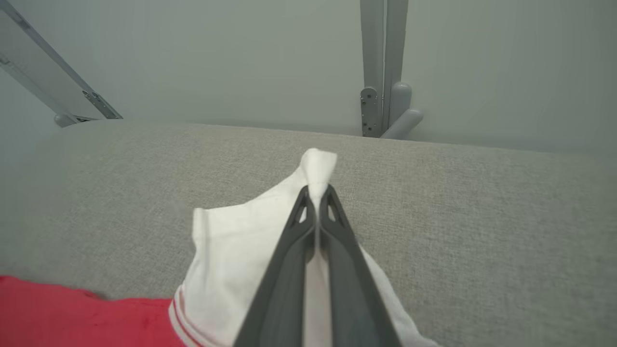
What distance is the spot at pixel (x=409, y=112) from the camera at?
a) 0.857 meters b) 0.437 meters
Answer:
b
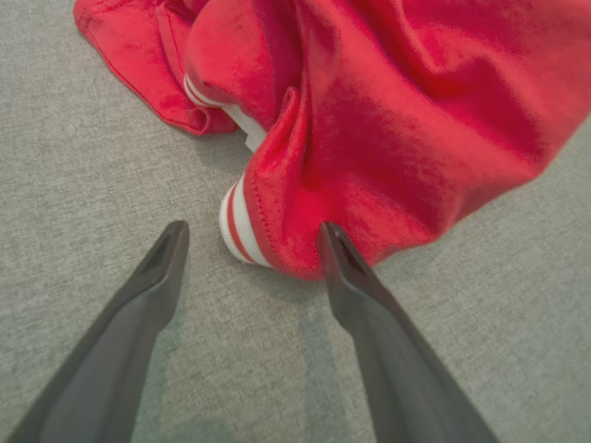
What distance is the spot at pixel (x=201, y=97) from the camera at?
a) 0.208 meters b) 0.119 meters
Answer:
b
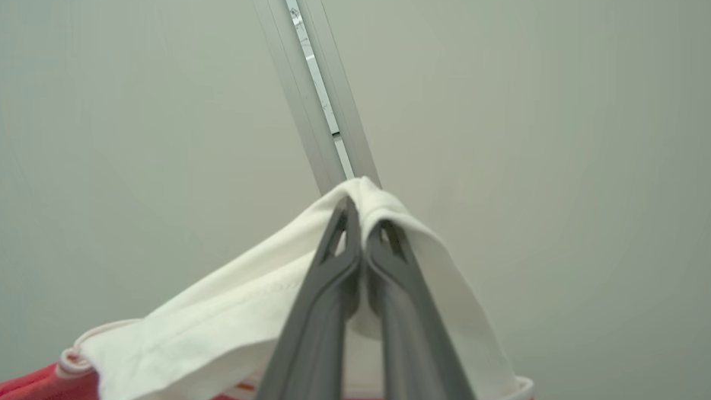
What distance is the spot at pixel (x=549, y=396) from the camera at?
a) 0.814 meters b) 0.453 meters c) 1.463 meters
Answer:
b
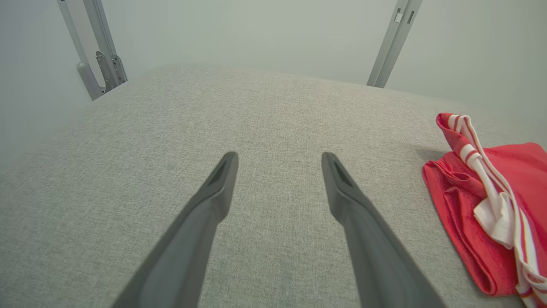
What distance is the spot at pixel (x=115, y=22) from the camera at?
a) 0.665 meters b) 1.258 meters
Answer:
a
